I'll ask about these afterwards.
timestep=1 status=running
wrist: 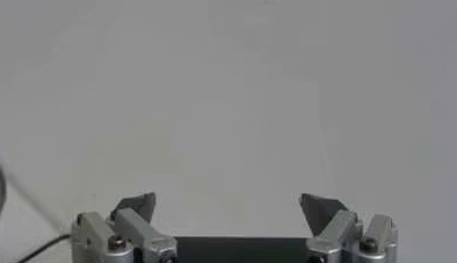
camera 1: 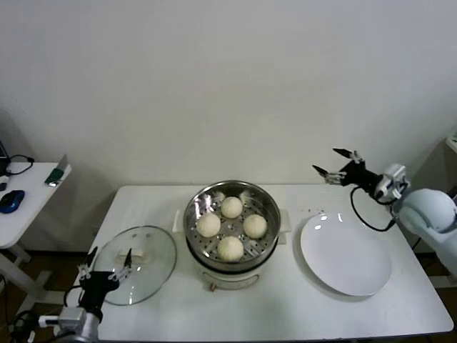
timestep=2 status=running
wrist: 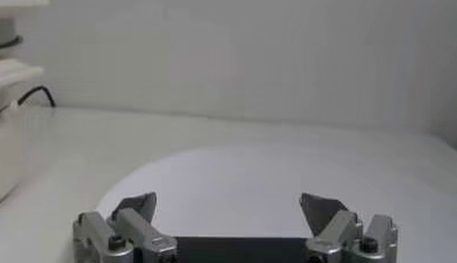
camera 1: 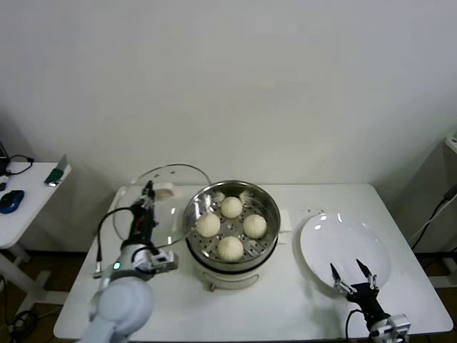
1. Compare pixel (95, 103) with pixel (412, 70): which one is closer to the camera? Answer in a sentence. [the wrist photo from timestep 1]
It looks like pixel (412, 70) is nearer.
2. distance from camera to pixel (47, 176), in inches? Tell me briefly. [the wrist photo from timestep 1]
Around 25.2 inches.
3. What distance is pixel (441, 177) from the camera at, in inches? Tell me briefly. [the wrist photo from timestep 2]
18.9 inches or so.
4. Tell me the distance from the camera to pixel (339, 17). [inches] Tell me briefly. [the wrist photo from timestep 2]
Somewhere near 22.5 inches.
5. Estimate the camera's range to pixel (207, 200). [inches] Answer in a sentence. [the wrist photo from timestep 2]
Its depth is about 15.2 inches.
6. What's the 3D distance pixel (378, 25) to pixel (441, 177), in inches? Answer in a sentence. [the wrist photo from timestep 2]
The distance is about 9.3 inches.
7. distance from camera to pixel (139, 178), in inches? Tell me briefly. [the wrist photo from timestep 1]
About 20.9 inches from the camera.
